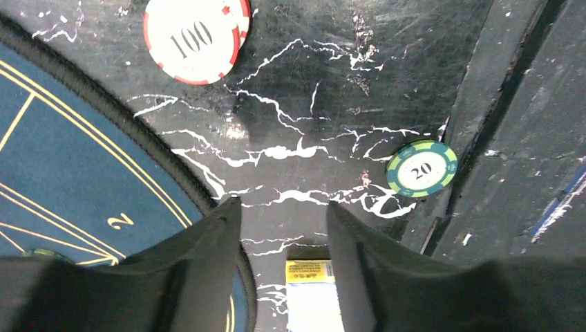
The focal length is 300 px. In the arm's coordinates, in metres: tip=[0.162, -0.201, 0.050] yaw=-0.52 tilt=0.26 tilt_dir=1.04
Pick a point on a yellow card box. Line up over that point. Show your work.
Yellow card box: pixel (312, 293)
Where the gripper would land: (283, 165)
Gap right in the picture: about 0.020 m
Gap up in the picture: about -0.100 m
Picture right, in the arm's axes = (cos(yaw), sin(yaw)) = (cos(-0.52), sin(-0.52)) = (0.868, -0.497)
Picture up, in the arm's axes = (-sin(yaw), cos(yaw)) = (0.497, 0.868)
Move = gap right * picture right + gap up * picture up = 0.020 * (0.868, -0.497) + (-0.100) * (0.497, 0.868) = (-0.032, -0.097) m
Target = tip + move = (0.162, -0.201) + (-0.032, -0.097) = (0.130, -0.298) m
Distance to move = sqrt((-0.032)^2 + (-0.097)^2) = 0.102 m
Already lined up (within 0.02 m)? 0.102 >= 0.02, so no
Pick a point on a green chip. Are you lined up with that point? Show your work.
Green chip: pixel (421, 166)
Where the gripper would land: (283, 165)
Gap right in the picture: about 0.081 m
Gap up in the picture: about 0.001 m
Picture right, in the arm's axes = (cos(yaw), sin(yaw)) = (cos(-0.52), sin(-0.52)) = (0.868, -0.497)
Picture up, in the arm's axes = (-sin(yaw), cos(yaw)) = (0.497, 0.868)
Move = gap right * picture right + gap up * picture up = 0.081 * (0.868, -0.497) + 0.001 * (0.497, 0.868) = (0.071, -0.039) m
Target = tip + move = (0.162, -0.201) + (0.071, -0.039) = (0.233, -0.240) m
Distance to move = sqrt(0.071^2 + (-0.039)^2) = 0.081 m
Lined up (within 0.02 m)? 0.081 >= 0.02, so no
